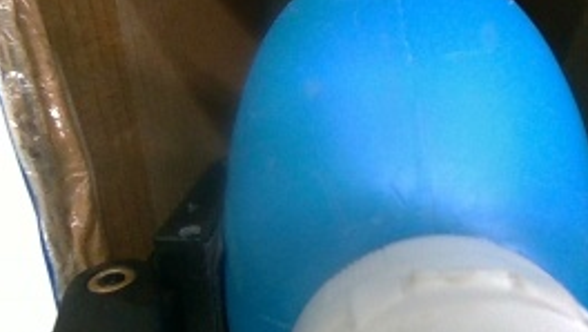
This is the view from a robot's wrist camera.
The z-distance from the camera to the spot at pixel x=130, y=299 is seven centimetres.
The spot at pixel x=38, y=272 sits twenty-eight centimetres from the camera.
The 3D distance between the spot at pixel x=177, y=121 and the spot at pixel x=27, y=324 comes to twenty-six centimetres.
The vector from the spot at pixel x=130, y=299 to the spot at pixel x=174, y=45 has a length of six centimetres.
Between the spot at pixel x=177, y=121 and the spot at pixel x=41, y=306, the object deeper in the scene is the spot at pixel x=41, y=306.
